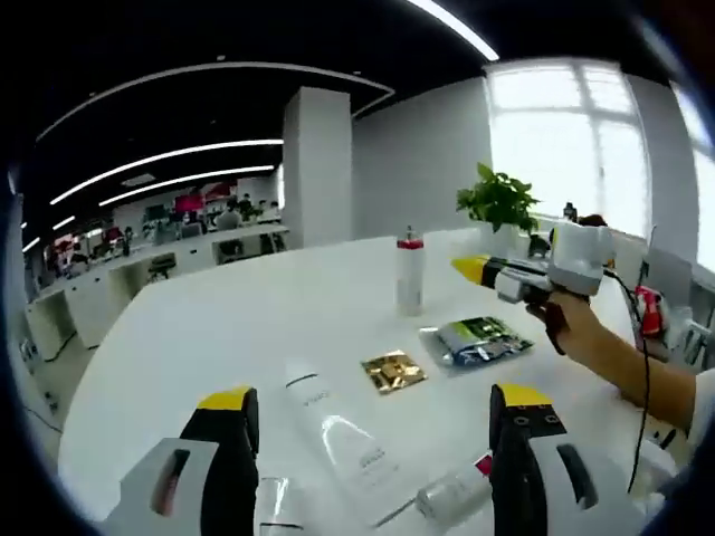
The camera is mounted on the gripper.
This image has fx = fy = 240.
> Depth reading at the surface at (211, 146)?
3204 millimeters
> Please give distance of the potted plant at (498, 201) from the gold sachet at (390, 370).
830 millimeters
> What depth would a depth sensor at the camera report for the gold sachet at (390, 370)?
282 millimeters
> How far away from the viewer does the potted plant at (498, 201) sit?
799 millimeters
> depth check: the surface at (476, 218) beyond the white table at (223, 336)?
yes
> Please tell me the depth of the green sachet at (482, 338) as seen from the camera.
324 millimeters
> Which is at less depth: the surface at (286, 199) or the white bottle at (410, 271)?
the white bottle at (410, 271)
> What distance is the long white tube at (341, 436) from the camera at?
188 millimeters
